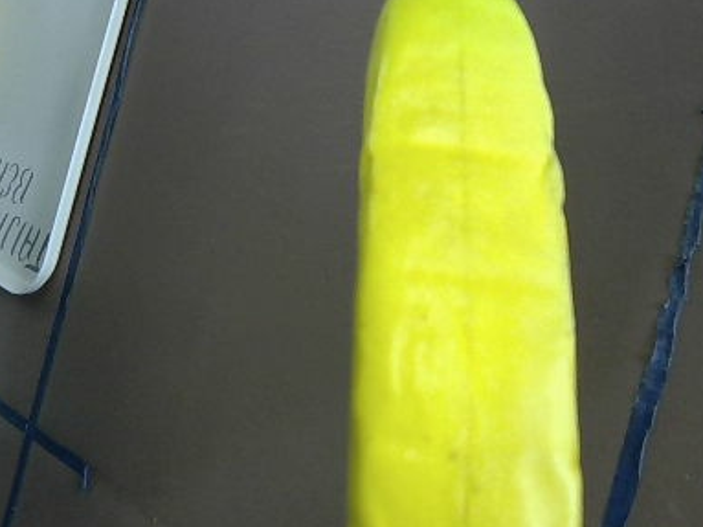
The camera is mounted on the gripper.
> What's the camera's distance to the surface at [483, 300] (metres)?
The camera is separated from the surface at [483, 300] by 0.120 meters.
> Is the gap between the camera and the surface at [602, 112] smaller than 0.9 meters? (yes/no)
Yes
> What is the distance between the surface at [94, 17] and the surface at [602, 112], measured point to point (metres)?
Taking depth into account, the surface at [94, 17] and the surface at [602, 112] are 0.401 meters apart.
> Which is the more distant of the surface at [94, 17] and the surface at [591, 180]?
When the surface at [94, 17] and the surface at [591, 180] are compared by camera distance, the farther is the surface at [94, 17].
